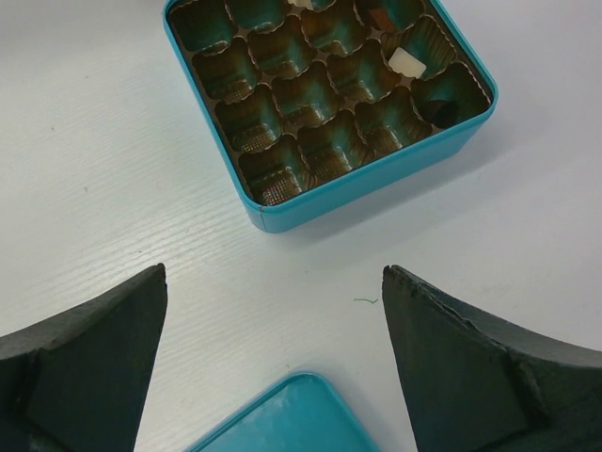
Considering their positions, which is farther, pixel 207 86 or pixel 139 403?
pixel 207 86

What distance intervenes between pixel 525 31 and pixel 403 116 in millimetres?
154

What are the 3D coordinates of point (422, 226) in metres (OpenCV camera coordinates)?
(0.090, 0.000, 0.309)

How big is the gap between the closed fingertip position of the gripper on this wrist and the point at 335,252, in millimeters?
158

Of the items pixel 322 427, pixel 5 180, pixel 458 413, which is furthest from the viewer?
pixel 5 180

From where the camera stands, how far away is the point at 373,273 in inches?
11.79

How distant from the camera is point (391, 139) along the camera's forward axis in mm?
318

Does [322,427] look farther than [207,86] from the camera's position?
No

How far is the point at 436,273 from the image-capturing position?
30.0 cm

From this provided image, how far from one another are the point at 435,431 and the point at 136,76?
1.123 ft

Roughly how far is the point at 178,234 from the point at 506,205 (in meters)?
0.249

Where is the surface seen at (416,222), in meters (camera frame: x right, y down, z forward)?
(0.086, -0.002, 0.310)

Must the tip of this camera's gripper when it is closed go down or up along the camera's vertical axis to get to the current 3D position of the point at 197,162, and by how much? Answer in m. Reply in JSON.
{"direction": "up", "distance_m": 0.068}

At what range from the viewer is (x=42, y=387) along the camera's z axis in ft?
0.223

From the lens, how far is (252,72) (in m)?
0.306

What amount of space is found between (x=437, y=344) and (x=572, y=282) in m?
0.258

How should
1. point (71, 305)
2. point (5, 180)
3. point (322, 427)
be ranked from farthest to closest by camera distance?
point (5, 180) > point (71, 305) > point (322, 427)

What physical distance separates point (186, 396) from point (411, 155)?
0.736 ft

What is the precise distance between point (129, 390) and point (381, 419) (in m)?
0.212

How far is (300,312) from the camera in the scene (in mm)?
292

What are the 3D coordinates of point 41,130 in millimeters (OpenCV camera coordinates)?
(-216, -80, 325)

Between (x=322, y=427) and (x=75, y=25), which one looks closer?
(x=322, y=427)

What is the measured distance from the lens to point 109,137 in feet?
1.062

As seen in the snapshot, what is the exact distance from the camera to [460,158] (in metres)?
0.323

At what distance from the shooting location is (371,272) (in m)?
0.300

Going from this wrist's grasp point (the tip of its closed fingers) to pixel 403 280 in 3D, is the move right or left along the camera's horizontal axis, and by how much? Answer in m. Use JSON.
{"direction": "right", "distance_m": 0.042}

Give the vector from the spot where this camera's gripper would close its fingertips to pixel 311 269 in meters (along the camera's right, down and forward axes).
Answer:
(0.018, 0.015, 0.151)
